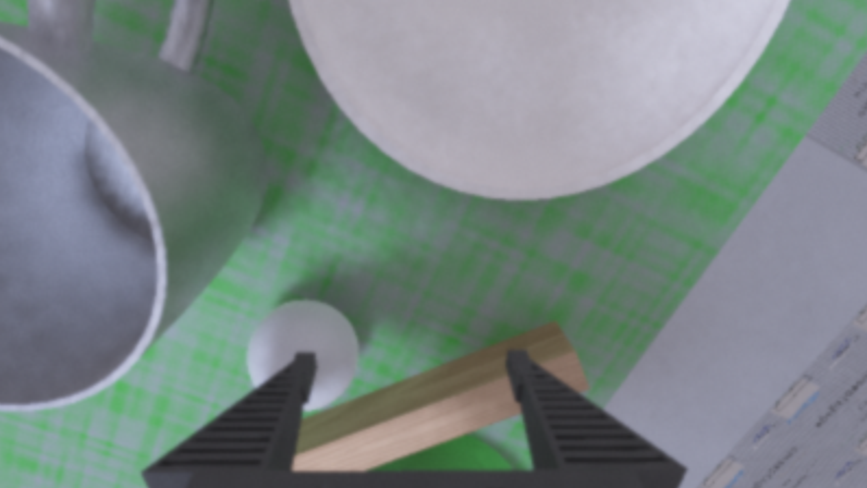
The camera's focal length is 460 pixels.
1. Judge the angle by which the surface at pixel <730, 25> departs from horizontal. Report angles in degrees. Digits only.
26
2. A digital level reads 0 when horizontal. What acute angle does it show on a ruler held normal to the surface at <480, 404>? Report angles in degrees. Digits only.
90
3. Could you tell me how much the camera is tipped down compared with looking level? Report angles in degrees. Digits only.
71
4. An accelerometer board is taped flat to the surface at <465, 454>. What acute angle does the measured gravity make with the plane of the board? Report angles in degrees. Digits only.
0
